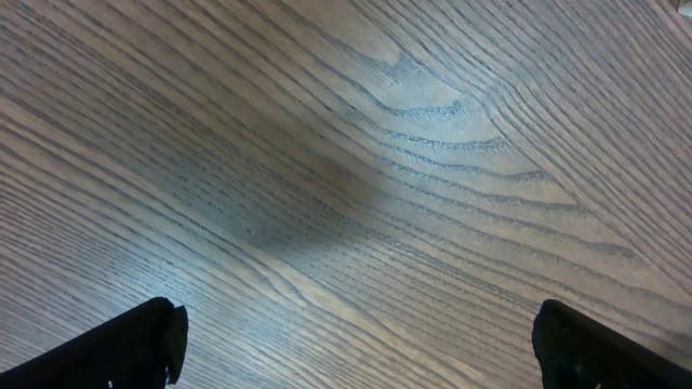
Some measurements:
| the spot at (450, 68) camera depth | 0.170 m |
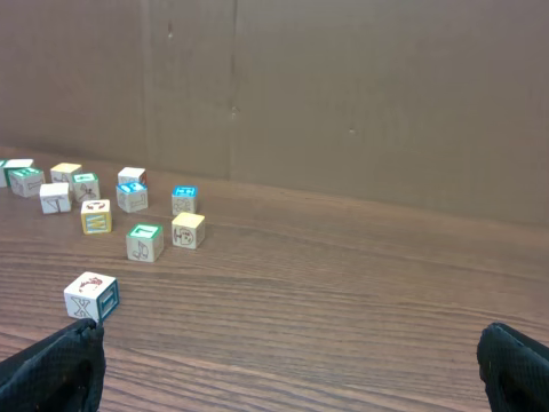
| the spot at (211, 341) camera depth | 0.329 m |
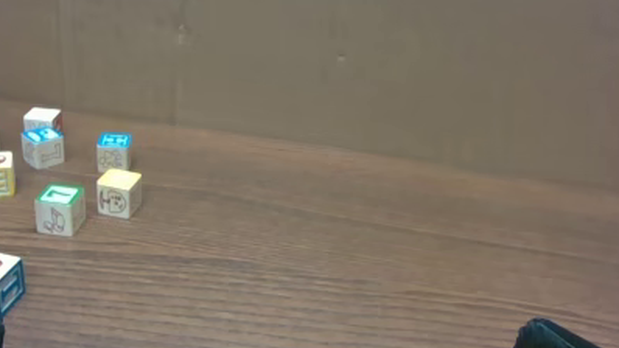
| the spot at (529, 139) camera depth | 0.631 m |
